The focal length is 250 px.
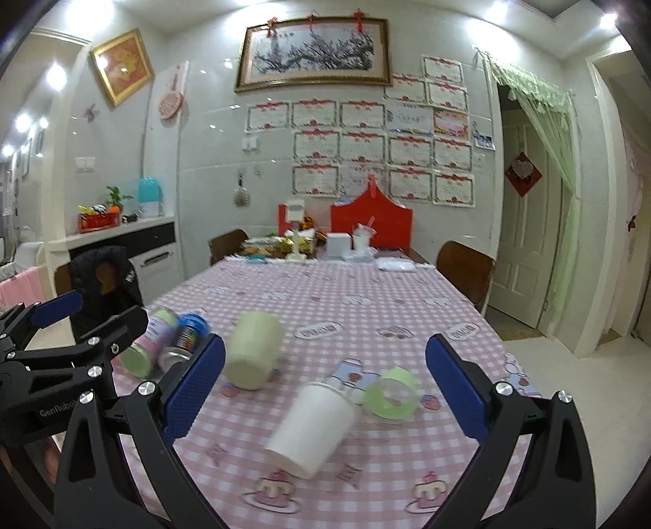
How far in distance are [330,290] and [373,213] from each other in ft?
2.094

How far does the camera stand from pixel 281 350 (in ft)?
1.346

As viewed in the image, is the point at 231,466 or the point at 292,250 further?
the point at 292,250

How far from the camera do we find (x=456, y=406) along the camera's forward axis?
0.076m

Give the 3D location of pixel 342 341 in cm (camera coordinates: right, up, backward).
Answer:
(3.3, -13.8, -44.2)

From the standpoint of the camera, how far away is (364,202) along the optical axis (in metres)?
1.186

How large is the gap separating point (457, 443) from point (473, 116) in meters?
1.668

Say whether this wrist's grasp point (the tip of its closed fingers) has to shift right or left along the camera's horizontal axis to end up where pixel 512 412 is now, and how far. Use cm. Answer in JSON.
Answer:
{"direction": "right", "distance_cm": 5.7}

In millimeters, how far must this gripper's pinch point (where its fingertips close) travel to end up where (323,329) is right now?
368

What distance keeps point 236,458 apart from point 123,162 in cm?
186.5

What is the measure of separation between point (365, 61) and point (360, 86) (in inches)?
7.69

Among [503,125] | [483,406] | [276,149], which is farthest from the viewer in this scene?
[503,125]

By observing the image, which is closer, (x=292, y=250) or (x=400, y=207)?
(x=292, y=250)

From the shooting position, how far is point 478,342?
1.346ft

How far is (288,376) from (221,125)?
1.573 metres

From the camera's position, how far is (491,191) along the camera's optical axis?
50.05 inches

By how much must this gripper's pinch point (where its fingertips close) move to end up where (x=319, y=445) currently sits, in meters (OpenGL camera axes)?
(-0.006, -0.127, -0.057)

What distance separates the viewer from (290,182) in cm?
139.6

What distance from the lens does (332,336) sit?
46.1 centimetres

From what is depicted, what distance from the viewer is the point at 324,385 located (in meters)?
0.238

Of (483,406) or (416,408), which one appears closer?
(483,406)

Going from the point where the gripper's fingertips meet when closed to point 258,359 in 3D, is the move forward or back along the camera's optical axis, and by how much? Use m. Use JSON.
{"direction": "forward", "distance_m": 0.167}

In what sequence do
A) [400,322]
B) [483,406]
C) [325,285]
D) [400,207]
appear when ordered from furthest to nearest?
[400,207], [325,285], [400,322], [483,406]

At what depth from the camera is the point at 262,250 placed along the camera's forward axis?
3.502 ft

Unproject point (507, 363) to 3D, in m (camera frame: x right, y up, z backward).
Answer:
(0.322, -0.172, -0.332)

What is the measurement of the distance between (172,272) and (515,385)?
1.831 meters

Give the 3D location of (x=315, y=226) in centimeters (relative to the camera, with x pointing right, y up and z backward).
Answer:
(-5.1, 23.0, -144.8)
